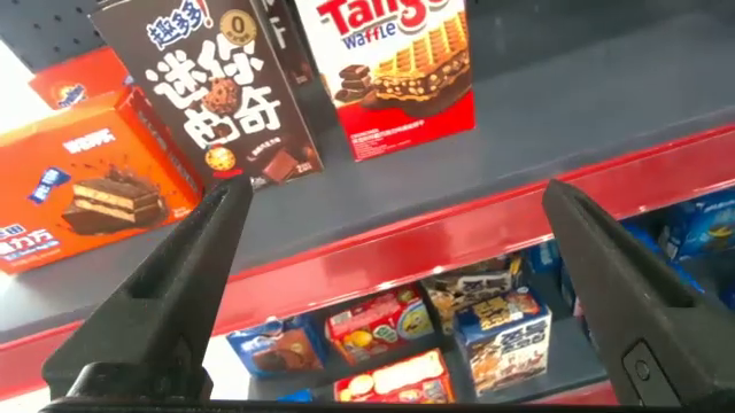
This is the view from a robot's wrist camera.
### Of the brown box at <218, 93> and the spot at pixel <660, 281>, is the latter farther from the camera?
No.

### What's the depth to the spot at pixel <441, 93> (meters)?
Approximately 0.261 m.

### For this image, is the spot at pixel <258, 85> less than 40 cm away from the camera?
Yes.

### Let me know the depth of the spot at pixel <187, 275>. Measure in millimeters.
Roughly 84 mm from the viewpoint.

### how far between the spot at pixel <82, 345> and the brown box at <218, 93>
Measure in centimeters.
It comes to 19.9 cm.

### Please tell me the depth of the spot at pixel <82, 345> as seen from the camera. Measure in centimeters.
6.7 cm from the camera.

